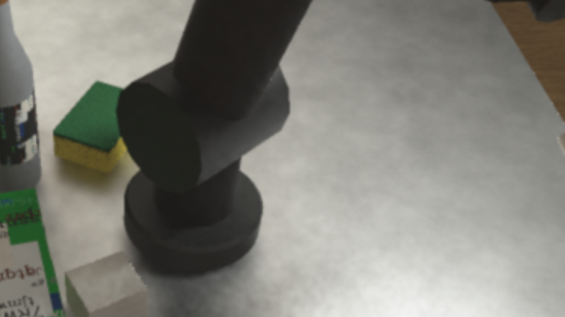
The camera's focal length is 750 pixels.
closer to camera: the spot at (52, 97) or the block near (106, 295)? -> The block near (106, 295) is nearer the lens.
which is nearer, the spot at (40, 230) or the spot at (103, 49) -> The spot at (40, 230) is closest.
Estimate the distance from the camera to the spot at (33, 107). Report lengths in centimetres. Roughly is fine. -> 72 cm from the camera.
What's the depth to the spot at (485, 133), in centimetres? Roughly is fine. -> Its depth is about 96 cm.
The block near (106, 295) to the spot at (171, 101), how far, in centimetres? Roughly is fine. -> I get 18 cm.
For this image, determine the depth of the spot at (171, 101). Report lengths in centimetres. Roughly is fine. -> I'd estimate 60 cm.
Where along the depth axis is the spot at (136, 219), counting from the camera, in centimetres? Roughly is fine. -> The spot at (136, 219) sits about 71 cm away.
